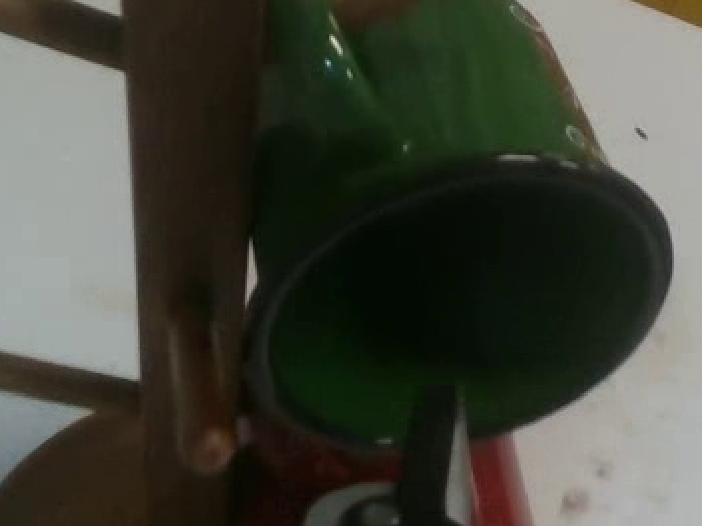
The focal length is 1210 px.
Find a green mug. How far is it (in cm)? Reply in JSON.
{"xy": [450, 233], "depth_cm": 29.7}
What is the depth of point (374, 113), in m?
0.233
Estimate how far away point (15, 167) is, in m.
0.533
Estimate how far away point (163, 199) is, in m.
0.251
